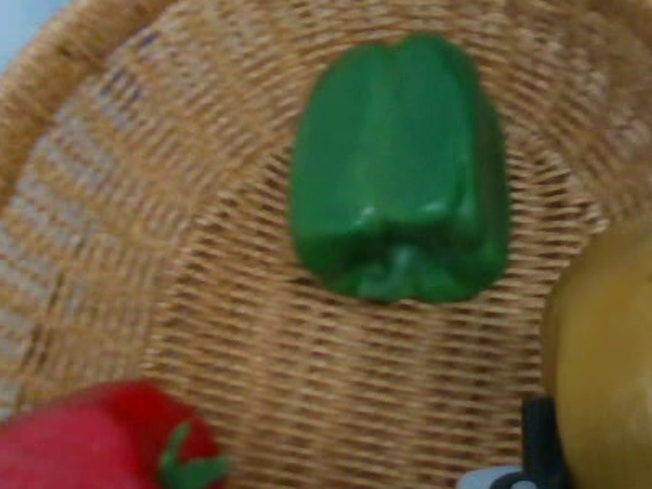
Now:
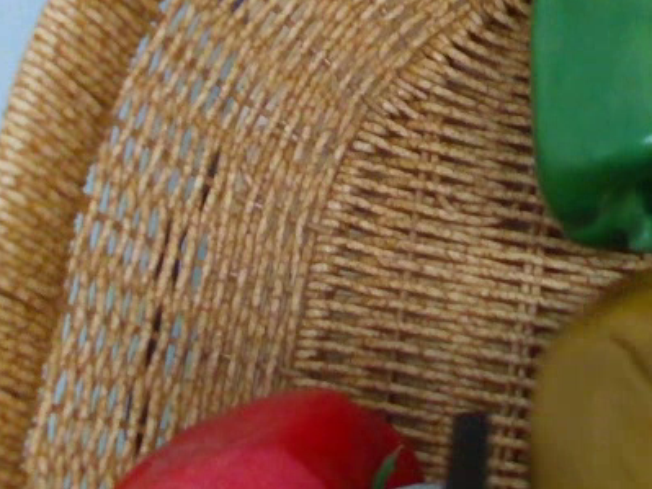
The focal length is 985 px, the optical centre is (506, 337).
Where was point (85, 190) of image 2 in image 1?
out of view
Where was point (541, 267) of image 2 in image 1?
[320, 311]
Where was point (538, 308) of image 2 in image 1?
[315, 339]
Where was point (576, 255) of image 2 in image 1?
[344, 304]
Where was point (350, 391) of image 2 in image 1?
[178, 394]
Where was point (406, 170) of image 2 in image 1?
[231, 240]
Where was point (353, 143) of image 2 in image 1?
[195, 218]
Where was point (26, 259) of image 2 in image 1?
out of view
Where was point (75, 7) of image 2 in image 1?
out of view
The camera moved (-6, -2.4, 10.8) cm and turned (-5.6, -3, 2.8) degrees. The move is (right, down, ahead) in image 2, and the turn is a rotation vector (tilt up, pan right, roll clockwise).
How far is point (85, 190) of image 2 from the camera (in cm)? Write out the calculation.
Match in image 1: out of view, so can't triangulate
Estimated depth ≈ 24.1 cm
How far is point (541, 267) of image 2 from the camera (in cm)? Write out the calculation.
Match in image 1: (320, 311)
Lens distortion: small
Corrected for the turn = (320, 311) rotated by (5.6, 3, -2.8) degrees = (368, 223)
Parallax in x = 368 - 541 = -173 px
Pixels from centre = 368 - 506 = -138 px
Depth = (focal length · move right - pixels from centre · move ahead) / parallax = (985 · (-6) - (-138) · 10.8) / (-173) = (-5910 - (-1490.4)) / (-173) = -4419.6 / (-173) = 25.5 cm
